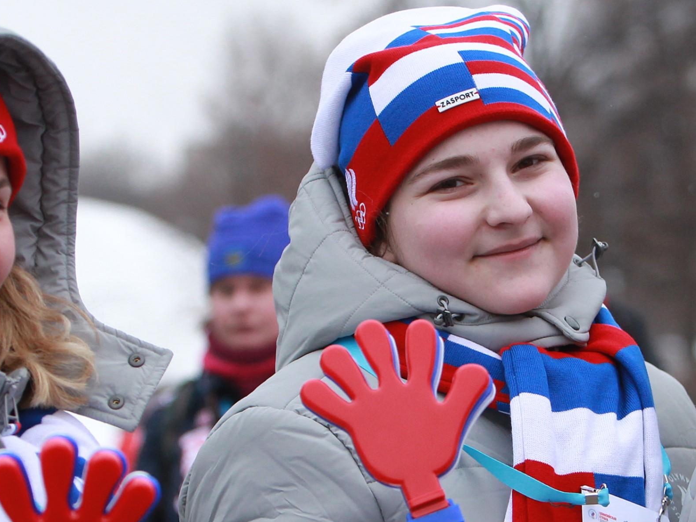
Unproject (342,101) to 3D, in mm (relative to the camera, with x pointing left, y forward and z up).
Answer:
(8, 2403, 290)

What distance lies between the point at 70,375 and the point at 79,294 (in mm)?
238

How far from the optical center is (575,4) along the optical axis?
71.7ft

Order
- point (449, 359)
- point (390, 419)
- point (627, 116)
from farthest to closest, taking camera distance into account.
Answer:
point (627, 116) > point (449, 359) > point (390, 419)

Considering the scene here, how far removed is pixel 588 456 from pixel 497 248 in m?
0.38

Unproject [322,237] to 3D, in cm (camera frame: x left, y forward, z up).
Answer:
(4, 230, 4)

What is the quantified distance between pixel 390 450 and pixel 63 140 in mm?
969

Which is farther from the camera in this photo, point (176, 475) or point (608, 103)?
point (608, 103)

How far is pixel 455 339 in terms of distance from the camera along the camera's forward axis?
7.12 ft

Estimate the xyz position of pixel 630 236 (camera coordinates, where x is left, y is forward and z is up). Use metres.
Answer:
(-4.19, 19.19, 0.37)

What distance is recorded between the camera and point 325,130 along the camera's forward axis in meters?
2.44

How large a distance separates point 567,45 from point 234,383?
18.1 meters

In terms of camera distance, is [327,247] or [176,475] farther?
[176,475]

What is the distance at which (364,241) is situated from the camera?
2366 millimetres

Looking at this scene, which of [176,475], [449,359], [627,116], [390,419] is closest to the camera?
[390,419]

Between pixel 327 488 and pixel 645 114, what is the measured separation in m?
19.4

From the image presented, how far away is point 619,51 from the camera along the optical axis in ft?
69.9

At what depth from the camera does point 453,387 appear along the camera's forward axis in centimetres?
178

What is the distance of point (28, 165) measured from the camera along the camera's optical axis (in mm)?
2391

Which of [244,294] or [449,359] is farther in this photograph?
[244,294]

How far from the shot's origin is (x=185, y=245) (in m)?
14.3

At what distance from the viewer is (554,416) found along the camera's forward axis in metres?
2.11

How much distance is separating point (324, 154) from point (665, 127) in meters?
18.8
